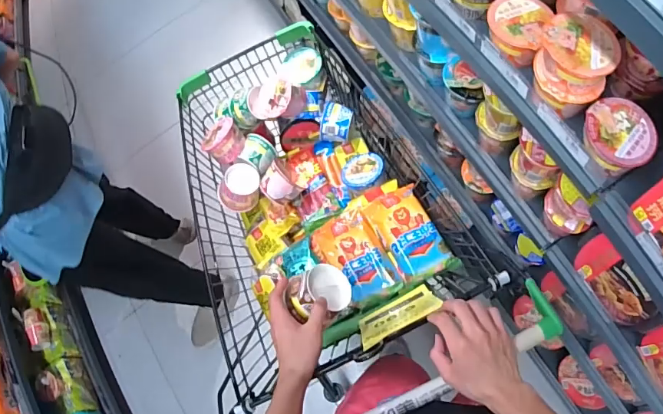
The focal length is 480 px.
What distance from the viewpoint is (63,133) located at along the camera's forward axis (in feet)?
2.817

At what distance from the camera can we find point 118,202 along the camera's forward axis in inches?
67.79

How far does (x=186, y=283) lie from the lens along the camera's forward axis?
1640mm

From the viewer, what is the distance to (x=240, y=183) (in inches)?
40.68

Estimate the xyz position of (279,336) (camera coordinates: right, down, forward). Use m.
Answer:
(-0.077, 0.180, 0.653)

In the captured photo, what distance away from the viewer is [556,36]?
0.490m

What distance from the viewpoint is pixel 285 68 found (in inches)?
42.82

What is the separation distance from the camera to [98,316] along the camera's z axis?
1.691 meters

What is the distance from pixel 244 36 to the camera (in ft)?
6.704

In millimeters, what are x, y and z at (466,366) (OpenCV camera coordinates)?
(161, 198, 544)

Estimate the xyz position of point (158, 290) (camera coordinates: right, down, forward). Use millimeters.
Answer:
(-654, 296, 1671)

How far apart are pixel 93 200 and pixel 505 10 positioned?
88.2 cm

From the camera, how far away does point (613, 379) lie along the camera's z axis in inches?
35.34
